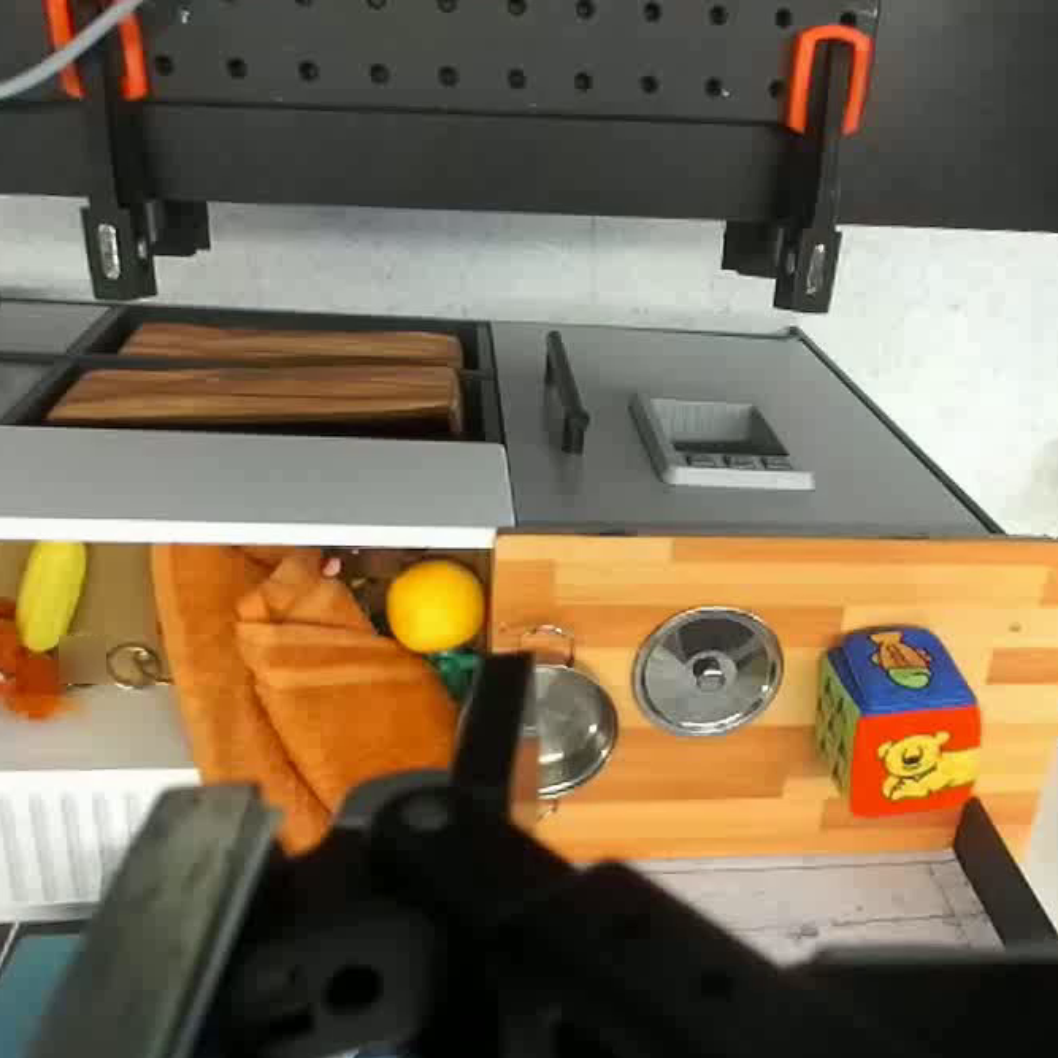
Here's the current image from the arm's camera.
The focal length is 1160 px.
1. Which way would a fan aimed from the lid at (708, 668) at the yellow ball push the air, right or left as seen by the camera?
Left.
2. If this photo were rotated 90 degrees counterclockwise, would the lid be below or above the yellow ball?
Above.
